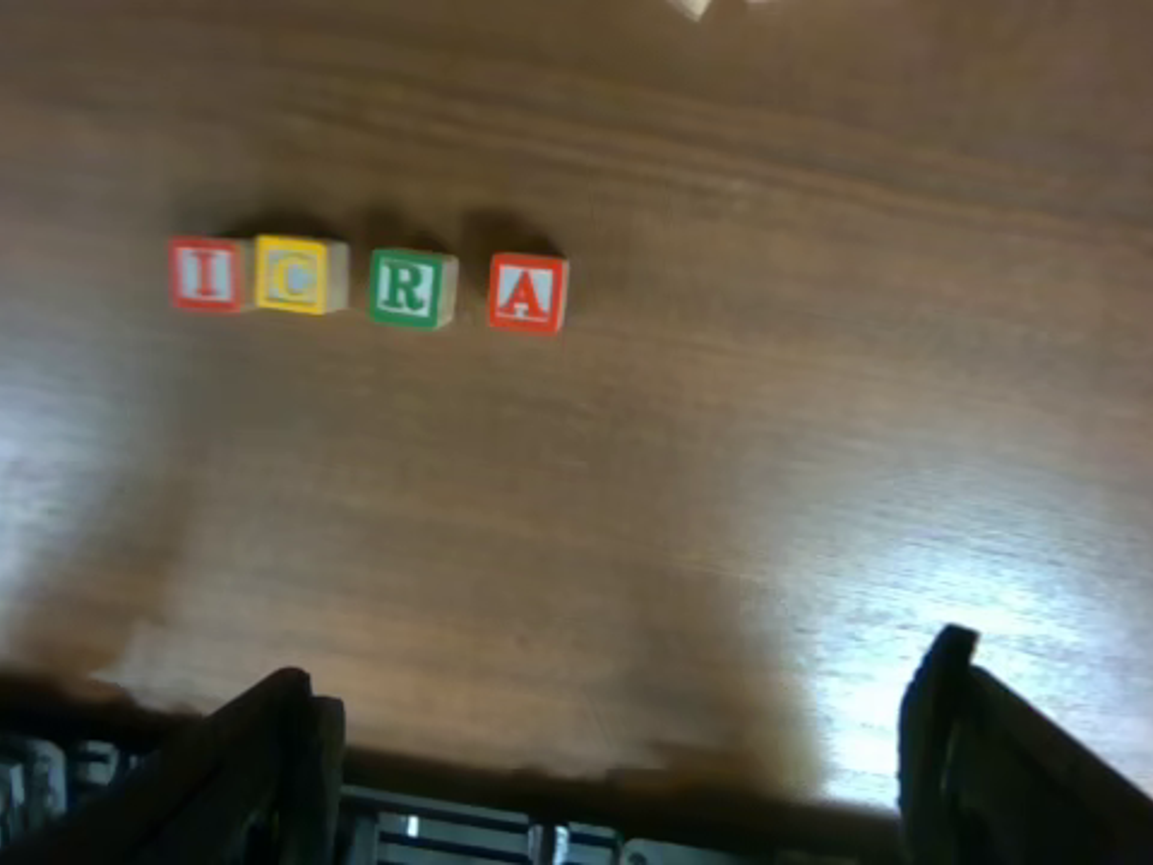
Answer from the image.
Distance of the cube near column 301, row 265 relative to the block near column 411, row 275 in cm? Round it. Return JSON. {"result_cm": 5}
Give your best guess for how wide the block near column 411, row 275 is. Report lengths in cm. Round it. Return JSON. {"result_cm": 4}
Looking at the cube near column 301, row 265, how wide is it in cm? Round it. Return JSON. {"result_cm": 4}
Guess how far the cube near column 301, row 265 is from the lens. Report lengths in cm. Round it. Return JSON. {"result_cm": 33}
